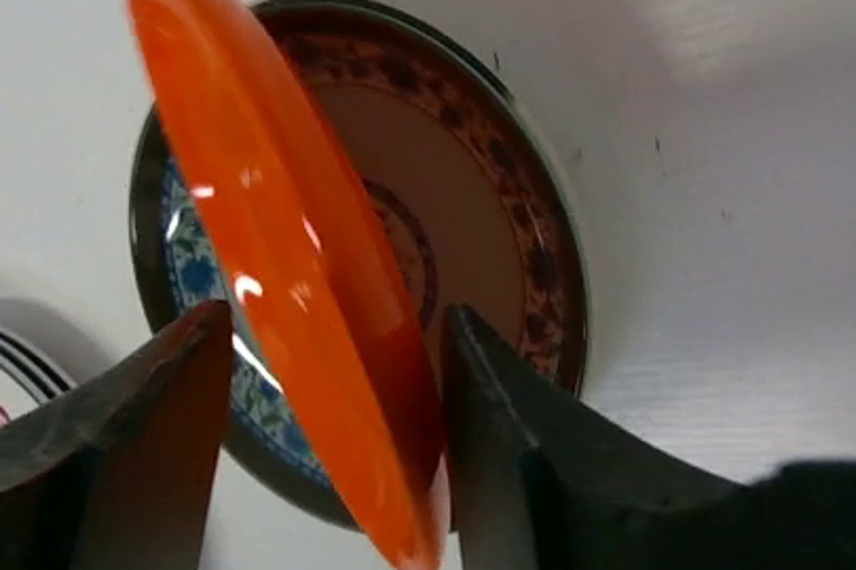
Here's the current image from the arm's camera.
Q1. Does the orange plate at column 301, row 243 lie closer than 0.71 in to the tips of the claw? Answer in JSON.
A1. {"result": false}

